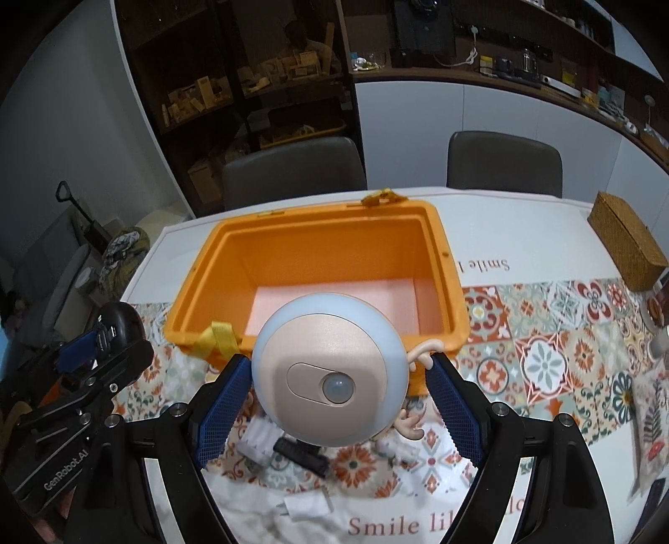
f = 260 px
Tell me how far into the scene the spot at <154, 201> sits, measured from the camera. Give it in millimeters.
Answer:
The camera is 1357 mm from the spot at <154, 201>.
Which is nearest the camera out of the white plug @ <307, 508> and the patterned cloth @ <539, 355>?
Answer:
The white plug, it seems.
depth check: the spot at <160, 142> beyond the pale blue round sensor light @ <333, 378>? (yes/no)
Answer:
yes
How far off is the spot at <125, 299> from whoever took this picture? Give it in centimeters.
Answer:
49.5 cm.
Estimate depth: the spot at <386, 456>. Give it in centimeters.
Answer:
The spot at <386, 456> sits about 25.2 cm away.
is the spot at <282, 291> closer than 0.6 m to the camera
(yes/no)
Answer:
yes
